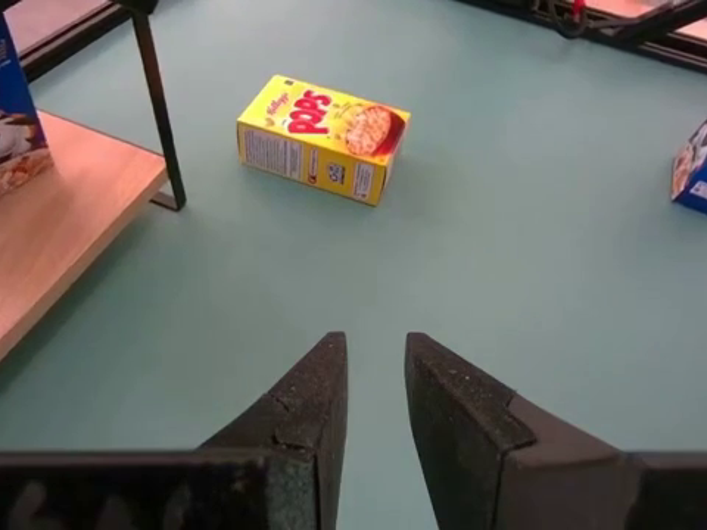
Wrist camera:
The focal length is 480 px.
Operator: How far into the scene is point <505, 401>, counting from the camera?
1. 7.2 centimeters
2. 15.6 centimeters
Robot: 1
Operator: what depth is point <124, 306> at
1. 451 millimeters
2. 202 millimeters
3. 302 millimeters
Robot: 3
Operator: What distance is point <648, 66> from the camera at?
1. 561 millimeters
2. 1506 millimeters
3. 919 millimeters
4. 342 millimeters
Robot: 1
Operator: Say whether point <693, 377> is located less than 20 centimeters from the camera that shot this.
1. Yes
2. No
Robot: 2
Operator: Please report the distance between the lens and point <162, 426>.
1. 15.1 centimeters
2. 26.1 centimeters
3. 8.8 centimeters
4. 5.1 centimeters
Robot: 2
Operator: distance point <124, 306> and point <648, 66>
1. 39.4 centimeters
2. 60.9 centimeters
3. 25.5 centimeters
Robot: 2
